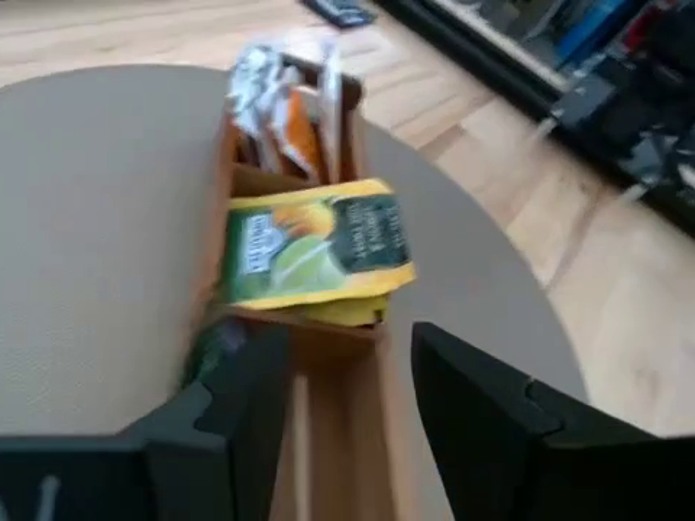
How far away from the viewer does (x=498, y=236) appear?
34.8cm

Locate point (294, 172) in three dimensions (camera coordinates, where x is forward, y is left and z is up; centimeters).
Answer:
(22.3, 2.6, 4.2)

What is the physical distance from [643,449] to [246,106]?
0.189 meters

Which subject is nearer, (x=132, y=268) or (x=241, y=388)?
(x=241, y=388)

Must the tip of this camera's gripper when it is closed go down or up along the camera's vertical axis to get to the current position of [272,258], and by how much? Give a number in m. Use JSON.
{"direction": "up", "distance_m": 0.021}

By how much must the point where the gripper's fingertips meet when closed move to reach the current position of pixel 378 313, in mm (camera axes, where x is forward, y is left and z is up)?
(69, -10, 0)

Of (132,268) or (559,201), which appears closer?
(132,268)

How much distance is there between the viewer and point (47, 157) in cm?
22.6

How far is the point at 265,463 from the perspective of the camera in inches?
3.08

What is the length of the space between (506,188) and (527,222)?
0.036 m

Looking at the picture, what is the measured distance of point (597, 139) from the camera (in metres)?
0.493

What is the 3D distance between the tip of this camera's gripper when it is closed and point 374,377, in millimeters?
69

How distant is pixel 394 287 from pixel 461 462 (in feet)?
0.305

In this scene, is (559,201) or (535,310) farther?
(559,201)

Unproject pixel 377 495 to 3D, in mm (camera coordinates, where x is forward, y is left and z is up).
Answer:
(152, -9, -76)

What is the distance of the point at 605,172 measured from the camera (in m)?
0.502

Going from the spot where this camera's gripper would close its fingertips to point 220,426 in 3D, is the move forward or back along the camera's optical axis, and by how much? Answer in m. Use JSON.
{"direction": "back", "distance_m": 0.050}

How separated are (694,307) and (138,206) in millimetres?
433

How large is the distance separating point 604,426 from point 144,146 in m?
0.262

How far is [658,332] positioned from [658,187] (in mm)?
191

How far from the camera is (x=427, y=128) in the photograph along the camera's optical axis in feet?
1.344

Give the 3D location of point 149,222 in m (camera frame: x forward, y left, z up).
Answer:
(0.229, 0.100, 0.019)

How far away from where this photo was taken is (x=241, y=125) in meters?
0.197

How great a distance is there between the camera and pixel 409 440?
215 mm

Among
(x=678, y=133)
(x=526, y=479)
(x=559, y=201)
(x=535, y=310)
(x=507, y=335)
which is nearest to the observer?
(x=526, y=479)

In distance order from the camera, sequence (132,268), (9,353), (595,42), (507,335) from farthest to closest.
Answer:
(595,42), (507,335), (132,268), (9,353)

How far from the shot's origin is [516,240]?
357 mm
